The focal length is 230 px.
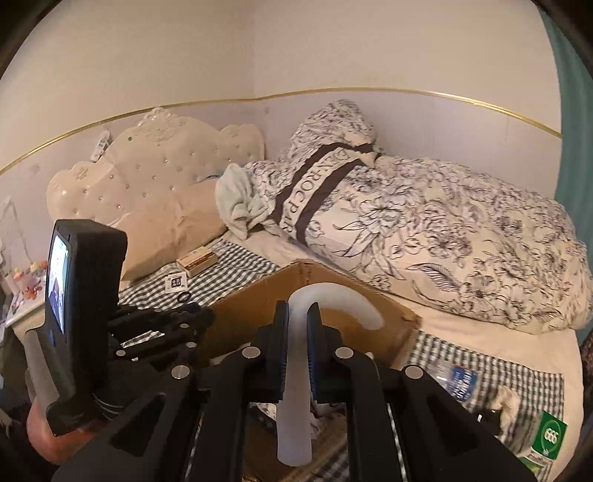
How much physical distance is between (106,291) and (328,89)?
149.3 centimetres

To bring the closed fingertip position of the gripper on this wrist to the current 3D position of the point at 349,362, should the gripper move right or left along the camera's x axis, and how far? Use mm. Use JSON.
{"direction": "right", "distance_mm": 17}

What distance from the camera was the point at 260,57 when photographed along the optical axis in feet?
4.396

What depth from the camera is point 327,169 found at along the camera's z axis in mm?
589

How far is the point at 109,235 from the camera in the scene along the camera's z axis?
7.6cm

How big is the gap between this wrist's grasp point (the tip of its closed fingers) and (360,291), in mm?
218

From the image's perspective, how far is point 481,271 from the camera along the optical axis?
1.264ft

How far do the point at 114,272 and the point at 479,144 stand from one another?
1262 millimetres

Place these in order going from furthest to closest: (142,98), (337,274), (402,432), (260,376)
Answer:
(142,98) → (337,274) → (260,376) → (402,432)

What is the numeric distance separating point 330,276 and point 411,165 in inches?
21.88

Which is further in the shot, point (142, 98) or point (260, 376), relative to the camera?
point (142, 98)

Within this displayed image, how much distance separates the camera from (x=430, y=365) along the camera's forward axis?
0.331 meters

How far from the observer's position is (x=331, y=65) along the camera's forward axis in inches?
41.55

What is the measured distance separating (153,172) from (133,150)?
200 millimetres

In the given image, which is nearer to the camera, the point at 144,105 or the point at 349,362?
the point at 349,362

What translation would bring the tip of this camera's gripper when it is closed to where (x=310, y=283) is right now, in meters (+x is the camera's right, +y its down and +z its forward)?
(0.025, 0.023, 0.275)

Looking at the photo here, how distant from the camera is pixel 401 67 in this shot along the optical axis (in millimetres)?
810

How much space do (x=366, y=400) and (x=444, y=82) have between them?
1280mm

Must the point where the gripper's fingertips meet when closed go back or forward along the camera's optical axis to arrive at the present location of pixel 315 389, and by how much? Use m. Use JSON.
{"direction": "back", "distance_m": 0.063}

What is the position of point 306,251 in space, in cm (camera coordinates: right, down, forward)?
(3.2, 0.7, 70.7)

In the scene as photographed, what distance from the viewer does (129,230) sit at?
0.585 m

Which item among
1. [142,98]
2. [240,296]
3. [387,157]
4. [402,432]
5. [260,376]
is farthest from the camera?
[142,98]

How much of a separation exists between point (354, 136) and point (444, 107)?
22.56 inches

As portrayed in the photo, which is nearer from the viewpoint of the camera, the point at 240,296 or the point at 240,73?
the point at 240,296

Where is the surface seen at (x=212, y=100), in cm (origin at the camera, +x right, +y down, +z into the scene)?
(-60.5, -107.1, 131.8)

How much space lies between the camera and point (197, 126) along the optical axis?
1.268m

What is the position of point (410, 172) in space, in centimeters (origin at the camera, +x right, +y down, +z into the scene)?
(36.1, -24.3, 63.4)
